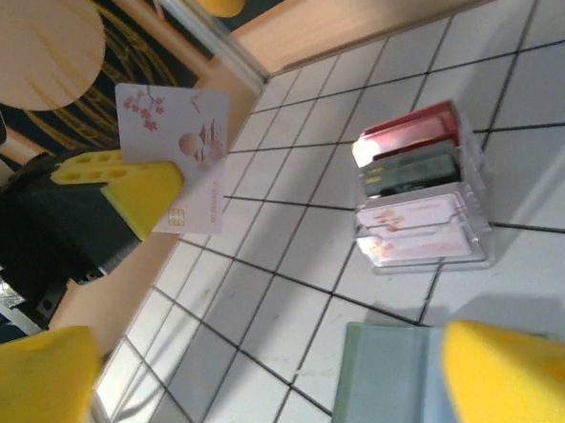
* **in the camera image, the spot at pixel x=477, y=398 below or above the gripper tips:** below
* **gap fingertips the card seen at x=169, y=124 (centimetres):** 13
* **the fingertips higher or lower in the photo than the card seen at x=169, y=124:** lower
